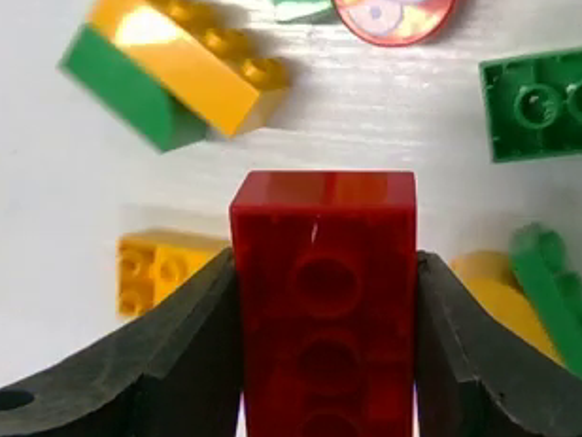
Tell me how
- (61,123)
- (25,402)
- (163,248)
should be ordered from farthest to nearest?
(61,123) > (163,248) > (25,402)

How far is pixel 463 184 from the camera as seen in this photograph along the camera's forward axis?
0.824 ft

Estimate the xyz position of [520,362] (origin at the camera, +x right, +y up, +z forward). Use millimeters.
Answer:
(28, -17, 88)

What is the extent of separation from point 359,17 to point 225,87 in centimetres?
4.9

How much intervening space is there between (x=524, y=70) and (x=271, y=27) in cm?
9.1

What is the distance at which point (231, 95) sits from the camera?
23.8 centimetres

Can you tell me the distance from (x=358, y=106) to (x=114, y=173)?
0.101m

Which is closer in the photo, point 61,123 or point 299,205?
point 299,205

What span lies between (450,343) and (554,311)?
0.140m

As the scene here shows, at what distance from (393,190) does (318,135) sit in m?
0.137

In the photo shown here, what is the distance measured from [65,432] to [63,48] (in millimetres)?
248

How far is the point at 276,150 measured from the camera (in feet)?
0.887

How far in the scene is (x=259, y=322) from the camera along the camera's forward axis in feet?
0.433

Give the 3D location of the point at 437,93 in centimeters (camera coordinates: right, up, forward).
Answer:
(5.0, 4.2, 24.7)

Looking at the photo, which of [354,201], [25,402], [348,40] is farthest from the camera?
[348,40]

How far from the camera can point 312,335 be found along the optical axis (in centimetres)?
13.1

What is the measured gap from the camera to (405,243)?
125 mm

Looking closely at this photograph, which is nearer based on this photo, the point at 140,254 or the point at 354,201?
the point at 354,201

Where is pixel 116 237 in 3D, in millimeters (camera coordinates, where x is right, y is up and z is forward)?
(-68, -7, 301)

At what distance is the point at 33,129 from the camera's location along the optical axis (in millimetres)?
301

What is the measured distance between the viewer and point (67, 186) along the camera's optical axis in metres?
0.302

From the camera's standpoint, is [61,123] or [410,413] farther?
[61,123]

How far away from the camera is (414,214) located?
0.124 meters
